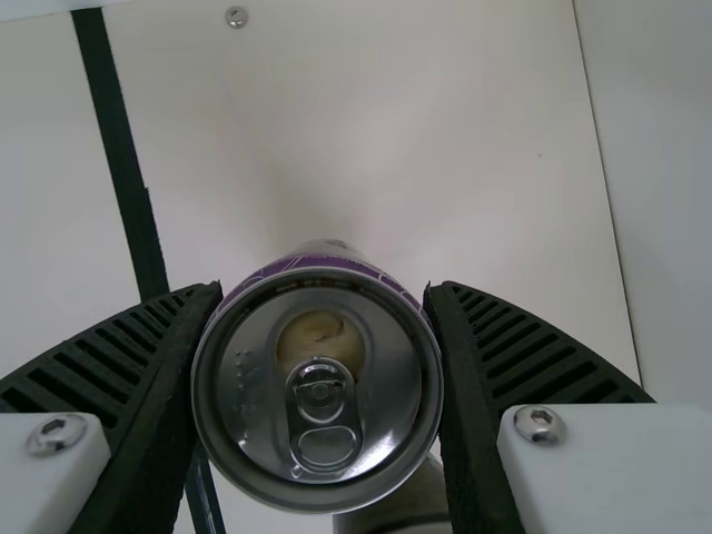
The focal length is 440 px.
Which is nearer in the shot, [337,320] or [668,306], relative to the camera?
[337,320]

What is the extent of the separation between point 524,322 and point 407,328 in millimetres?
25

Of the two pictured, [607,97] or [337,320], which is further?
[607,97]

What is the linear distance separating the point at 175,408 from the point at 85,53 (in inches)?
10.83

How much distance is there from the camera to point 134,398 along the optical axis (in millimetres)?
77

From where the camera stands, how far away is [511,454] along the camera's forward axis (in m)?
0.06

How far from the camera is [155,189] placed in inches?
10.69

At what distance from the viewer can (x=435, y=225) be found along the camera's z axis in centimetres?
28.8

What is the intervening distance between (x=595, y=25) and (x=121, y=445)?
344 millimetres

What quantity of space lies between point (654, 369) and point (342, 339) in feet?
0.97

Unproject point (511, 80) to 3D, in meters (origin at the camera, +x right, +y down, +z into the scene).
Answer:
(0.103, -0.124, 0.290)

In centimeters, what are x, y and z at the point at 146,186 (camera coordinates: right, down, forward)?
(-13.1, -5.0, 27.1)

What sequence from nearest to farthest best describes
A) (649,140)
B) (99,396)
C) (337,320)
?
1. (99,396)
2. (337,320)
3. (649,140)

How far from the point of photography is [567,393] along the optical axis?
0.07 metres

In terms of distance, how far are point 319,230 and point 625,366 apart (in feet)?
0.76

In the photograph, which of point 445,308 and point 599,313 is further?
point 599,313

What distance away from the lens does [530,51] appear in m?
0.29

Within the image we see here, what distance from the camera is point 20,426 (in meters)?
0.06

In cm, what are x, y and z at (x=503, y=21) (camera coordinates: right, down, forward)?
(9.8, -16.3, 28.8)

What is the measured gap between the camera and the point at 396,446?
96mm

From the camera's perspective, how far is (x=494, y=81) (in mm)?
289

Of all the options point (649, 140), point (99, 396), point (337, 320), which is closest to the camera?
point (99, 396)
